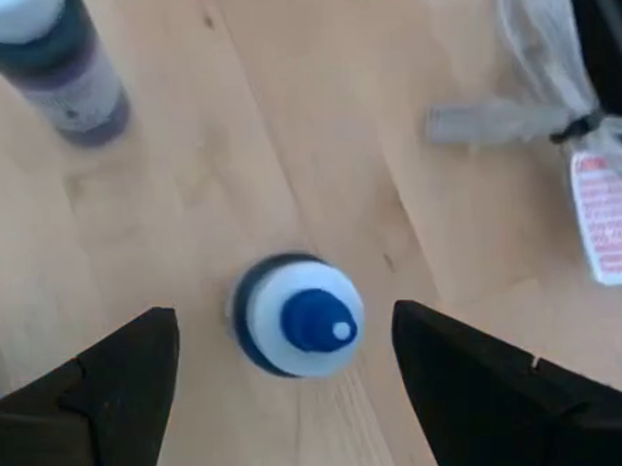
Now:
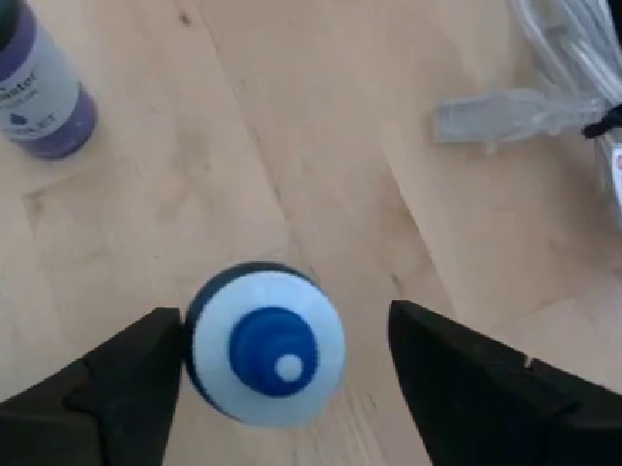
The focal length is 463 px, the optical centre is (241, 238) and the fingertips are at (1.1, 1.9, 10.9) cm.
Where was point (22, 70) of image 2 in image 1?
[84, 76]
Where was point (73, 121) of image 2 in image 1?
[114, 115]
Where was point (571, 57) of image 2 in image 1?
[543, 74]
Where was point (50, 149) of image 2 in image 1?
[90, 139]
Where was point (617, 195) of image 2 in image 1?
[573, 193]
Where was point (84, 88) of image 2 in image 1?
[122, 85]
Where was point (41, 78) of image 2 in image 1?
[96, 83]
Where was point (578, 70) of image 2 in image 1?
[548, 85]
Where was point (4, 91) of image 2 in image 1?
[68, 93]
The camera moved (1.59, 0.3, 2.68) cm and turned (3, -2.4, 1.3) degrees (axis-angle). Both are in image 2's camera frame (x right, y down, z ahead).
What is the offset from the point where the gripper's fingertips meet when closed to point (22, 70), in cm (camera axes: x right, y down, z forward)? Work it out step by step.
Match in image 1: (84, 76)
Lens distortion: small
Corrected for the turn = (84, 76) rotated by (-3, 2.4, -1.3) degrees = (104, 108)
Shift in x = 104 - 22 = 82 px
Pixels from centre = 104 - 241 = -137 px
Depth = (focal length · move right - pixels from centre · move ahead) / shift = (463 · 1.59 - (-137) · 2.68) / 82 = (736.17 - (-367.16)) / 82 = 1103.33 / 82 = 13.5 cm
Right of the camera = (x - centre x) · depth / focal length = (22 - 241) · 13.5 / 463 = -6.4 cm
Down from the camera = (y - centre y) · depth / focal length = (70 - 238) · 13.5 / 463 = -4.9 cm
From the fingertips = (right, down, depth) - fingertips = (-6.4, -4.9, 13.5) - (1.1, 1.9, 10.9) = (-7.5, -6.8, 2.6) cm
If I closed now, would that point be between the fingertips? no
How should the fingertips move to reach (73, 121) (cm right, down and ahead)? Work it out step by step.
Match in image 1: (114, 115)
Lens distortion: small
Corrected for the turn = (114, 115) rotated by (-3, 2.4, -1.3) degrees = (134, 144)
Shift in x = 134 - 73 = 61 px
Pixels from centre = 134 - 241 = -107 px
Depth = (focal length · move right - pixels from centre · move ahead) / shift = (463 · 1.59 - (-107) · 2.68) / 61 = (736.17 - (-286.76)) / 61 = 1022.93 / 61 = 16.8 cm
Right of the camera = (x - centre x) · depth / focal length = (73 - 241) · 16.8 / 463 = -6.1 cm
Down from the camera = (y - centre y) · depth / focal length = (121 - 238) · 16.8 / 463 = -4.2 cm
From the fingertips = (right, down, depth) - fingertips = (-6.1, -4.2, 16.8) - (1.1, 1.9, 10.9) = (-7.2, -6.1, 5.9) cm
If I closed now, would that point be between the fingertips? no
